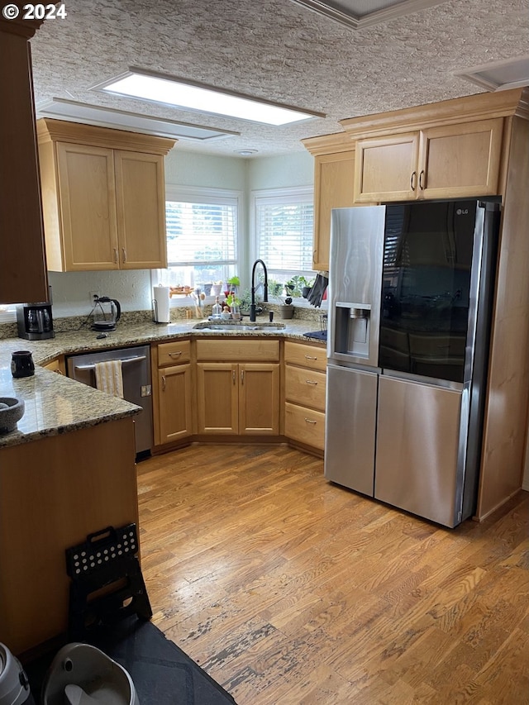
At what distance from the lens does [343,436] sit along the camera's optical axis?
3439mm

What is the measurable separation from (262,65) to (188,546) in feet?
7.75

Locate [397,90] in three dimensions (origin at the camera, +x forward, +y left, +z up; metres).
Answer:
(2.66, -0.66, 1.31)

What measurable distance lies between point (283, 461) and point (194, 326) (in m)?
1.30

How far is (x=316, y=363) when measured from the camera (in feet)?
12.6

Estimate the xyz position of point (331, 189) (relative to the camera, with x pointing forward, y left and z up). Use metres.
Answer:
(3.80, -0.47, 1.16)

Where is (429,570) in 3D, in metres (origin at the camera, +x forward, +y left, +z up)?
(2.65, -0.82, -1.08)

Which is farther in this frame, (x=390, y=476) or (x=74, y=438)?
(x=390, y=476)

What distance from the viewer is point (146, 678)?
76.0 inches

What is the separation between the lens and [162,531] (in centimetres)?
298

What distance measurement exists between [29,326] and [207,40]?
7.85 feet

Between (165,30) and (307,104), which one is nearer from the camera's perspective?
(165,30)

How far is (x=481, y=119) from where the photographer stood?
2.72 metres

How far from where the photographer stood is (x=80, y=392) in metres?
2.41

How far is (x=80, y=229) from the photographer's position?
368 cm

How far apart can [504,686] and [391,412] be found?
4.89ft

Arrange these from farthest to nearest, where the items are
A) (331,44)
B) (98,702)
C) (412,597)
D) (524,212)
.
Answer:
1. (524,212)
2. (412,597)
3. (331,44)
4. (98,702)

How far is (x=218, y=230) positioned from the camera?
4941 millimetres

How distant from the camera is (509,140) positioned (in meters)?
2.67

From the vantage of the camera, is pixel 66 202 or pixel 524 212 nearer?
pixel 524 212

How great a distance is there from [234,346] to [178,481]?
1087 mm

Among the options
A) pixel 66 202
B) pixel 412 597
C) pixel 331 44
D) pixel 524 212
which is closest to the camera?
pixel 331 44

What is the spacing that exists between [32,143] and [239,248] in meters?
3.40
